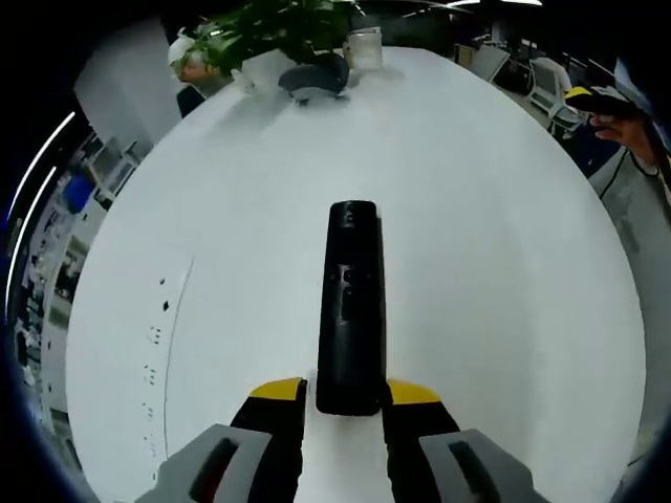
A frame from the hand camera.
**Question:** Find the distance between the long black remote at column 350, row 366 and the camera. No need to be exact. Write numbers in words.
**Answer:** twelve centimetres

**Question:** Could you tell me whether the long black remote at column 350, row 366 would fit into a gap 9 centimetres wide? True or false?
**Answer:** true

